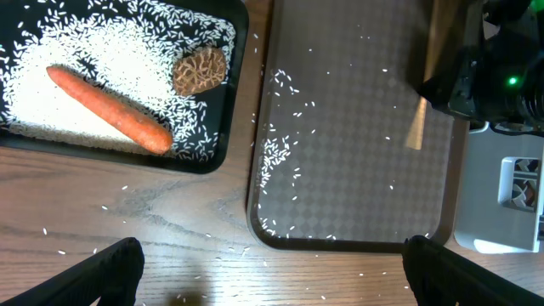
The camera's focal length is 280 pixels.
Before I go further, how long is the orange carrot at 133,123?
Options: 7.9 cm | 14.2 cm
14.2 cm
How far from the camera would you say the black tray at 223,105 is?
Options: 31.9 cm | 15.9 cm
31.9 cm
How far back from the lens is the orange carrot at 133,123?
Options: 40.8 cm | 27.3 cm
27.3 cm
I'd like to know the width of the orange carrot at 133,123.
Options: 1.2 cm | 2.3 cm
2.3 cm
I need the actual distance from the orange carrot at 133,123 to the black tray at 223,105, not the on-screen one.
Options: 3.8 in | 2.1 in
3.8 in
